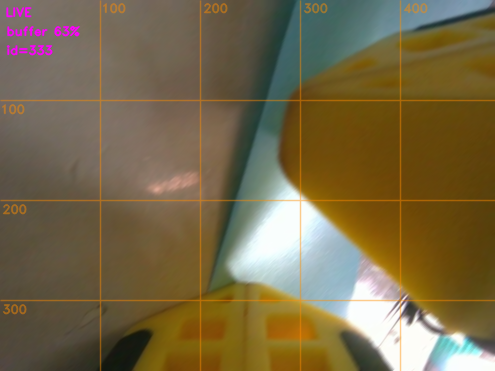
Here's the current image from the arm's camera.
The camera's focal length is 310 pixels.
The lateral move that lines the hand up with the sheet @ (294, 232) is 1.7 cm right.
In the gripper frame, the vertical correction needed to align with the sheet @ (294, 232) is 1.3 cm up.
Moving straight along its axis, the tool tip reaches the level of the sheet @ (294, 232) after 1.8 cm.
